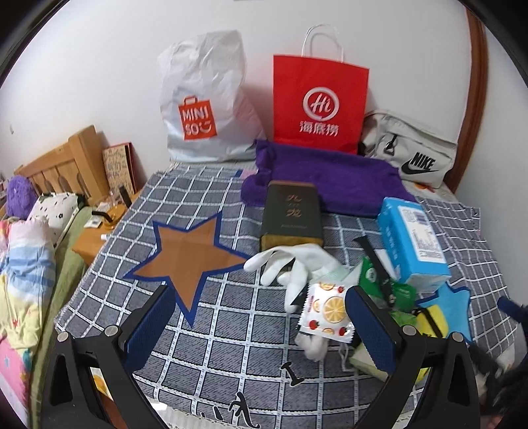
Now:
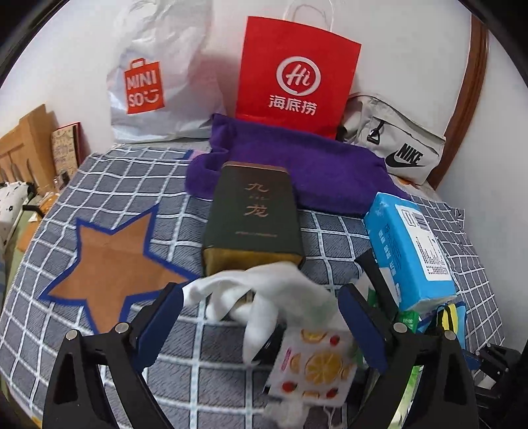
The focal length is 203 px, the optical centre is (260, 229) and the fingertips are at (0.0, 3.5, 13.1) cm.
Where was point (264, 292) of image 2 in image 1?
[298, 258]
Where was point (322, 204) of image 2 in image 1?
[344, 209]
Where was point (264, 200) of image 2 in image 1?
[298, 206]
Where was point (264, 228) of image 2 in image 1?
[298, 223]
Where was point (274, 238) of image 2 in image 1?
[305, 228]
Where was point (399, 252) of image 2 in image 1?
[398, 241]
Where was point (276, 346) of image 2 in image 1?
[305, 295]
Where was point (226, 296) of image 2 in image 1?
[275, 265]
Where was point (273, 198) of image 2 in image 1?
[305, 205]
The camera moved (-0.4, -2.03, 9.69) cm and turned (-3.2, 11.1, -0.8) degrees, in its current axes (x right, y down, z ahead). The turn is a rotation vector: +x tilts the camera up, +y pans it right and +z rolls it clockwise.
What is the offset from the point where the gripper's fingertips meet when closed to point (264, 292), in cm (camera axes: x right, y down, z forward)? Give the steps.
In image 1: (298, 258)
Lens distortion: small
Corrected for the turn = (298, 258) rotated by (3.2, -11.1, 0.8) degrees = (258, 246)
Parallax in y = 246 - 292 = -46 px
Pixels from centre = 246 - 229 = 17 px
Depth = (focal length * move down - pixels from centre * move ahead) / parallax = (203 * (-2.03) - 17 * 9.69) / (-46) = (-412.09 - 164.73) / (-46) = -576.82 / (-46) = 12.5 cm
Right of the camera = (x - centre x) * depth / focal length = (264 - 260) * 12.5 / 203 = 0.2 cm
Down from the camera = (y - centre y) * depth / focal length = (292 - 229) * 12.5 / 203 = 3.9 cm
Offset = (right, down, depth) - fingertips = (0.2, 3.9, 12.5) - (0.0, 3.5, 13.1) = (0.2, 0.4, -0.6) cm
Between the fingers? yes
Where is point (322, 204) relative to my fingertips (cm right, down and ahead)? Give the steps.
In image 1: (344, 209)
Lens distortion: too large to triangulate
Estimated depth: about 26.2 cm
Right of the camera: about 8.3 cm
Down from the camera: about -3.4 cm
Offset = (right, down, depth) - fingertips = (8.3, -3.4, 26.2) - (0.0, 3.5, 13.1) = (8.3, -6.9, 13.1) cm
Between the fingers? no
